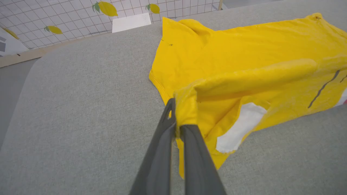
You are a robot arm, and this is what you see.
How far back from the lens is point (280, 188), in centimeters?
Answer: 17.0 centimeters.
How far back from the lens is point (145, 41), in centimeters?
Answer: 32.0 centimeters.
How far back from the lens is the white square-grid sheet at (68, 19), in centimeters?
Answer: 69.3 centimeters.
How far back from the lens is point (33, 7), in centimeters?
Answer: 59.9 centimeters.
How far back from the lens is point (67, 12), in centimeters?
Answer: 66.3 centimeters.
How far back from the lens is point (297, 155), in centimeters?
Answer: 18.4 centimeters.
